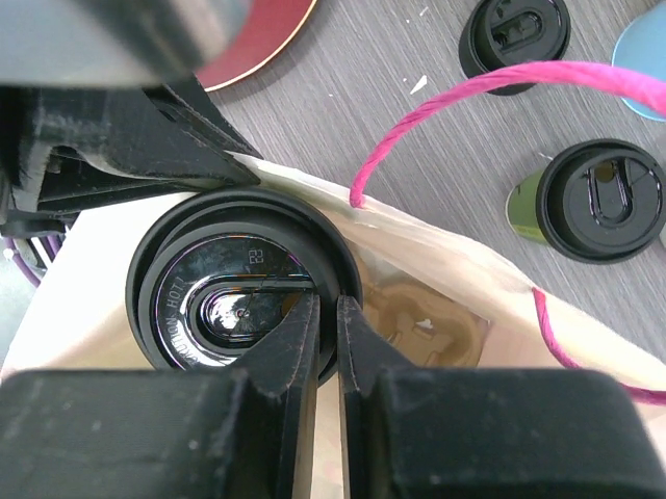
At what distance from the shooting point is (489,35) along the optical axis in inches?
13.42

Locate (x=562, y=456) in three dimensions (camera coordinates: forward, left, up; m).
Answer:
(0.029, -0.017, -0.015)

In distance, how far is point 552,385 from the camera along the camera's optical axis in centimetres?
3.3

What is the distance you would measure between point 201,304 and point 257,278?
0.90 inches

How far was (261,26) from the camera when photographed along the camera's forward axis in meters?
0.391

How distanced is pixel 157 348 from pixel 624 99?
44.8 centimetres

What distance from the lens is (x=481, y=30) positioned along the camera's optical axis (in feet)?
1.139

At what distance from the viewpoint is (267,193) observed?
14.5cm

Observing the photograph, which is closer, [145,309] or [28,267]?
[145,309]

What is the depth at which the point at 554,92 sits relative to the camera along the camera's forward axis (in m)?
0.386

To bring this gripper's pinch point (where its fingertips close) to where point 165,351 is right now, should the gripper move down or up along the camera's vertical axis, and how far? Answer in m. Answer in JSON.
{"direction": "down", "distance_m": 0.020}

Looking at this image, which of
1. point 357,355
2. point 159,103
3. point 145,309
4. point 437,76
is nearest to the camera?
point 357,355

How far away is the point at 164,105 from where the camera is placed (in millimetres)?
121

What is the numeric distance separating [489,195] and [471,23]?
156 millimetres

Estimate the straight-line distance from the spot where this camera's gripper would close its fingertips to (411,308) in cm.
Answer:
20.8

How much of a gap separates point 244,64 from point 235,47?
0.079 ft

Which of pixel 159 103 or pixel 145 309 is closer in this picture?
pixel 159 103

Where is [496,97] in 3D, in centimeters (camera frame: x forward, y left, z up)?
(38.9, -15.6, 14.6)

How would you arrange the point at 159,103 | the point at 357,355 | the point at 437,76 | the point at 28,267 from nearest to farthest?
the point at 357,355
the point at 159,103
the point at 437,76
the point at 28,267

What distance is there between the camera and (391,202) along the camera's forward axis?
402mm

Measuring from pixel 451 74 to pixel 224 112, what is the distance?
0.225 metres

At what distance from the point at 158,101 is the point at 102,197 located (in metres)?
0.040

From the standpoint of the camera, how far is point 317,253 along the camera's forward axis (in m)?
0.144

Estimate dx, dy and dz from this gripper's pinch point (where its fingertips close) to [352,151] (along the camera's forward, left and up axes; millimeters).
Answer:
(251, -20, 114)

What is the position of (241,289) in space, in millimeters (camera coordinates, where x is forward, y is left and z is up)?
(143, 32, -14)

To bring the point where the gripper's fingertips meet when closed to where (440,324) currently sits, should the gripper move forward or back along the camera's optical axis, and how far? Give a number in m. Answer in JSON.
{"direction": "forward", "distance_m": 0.190}

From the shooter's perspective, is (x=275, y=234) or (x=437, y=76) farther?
(x=437, y=76)
